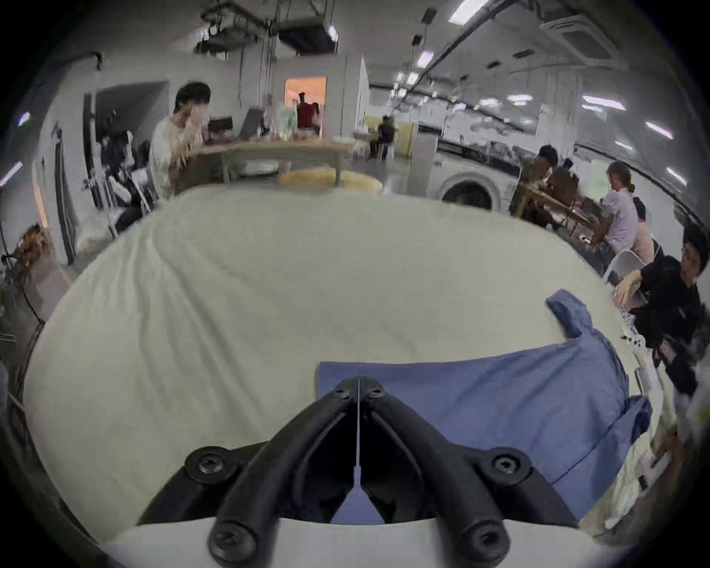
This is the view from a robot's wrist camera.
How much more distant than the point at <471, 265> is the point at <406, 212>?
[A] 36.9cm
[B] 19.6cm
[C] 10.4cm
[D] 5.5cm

B

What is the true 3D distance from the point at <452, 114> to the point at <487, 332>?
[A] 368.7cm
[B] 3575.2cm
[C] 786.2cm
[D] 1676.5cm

C

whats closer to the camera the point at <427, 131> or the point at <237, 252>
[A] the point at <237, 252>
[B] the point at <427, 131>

A

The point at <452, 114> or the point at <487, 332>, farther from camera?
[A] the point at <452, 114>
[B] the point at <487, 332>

A

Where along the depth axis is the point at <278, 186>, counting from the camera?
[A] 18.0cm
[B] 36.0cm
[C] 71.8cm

C

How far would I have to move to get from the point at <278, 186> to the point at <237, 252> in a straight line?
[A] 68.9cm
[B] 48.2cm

B

